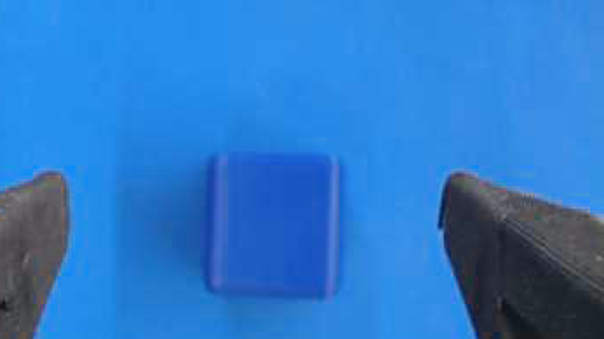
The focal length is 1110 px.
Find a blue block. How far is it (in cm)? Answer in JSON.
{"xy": [274, 226], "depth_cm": 31.2}
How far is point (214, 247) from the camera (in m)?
0.313
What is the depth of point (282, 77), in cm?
35.7
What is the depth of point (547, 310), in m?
0.121
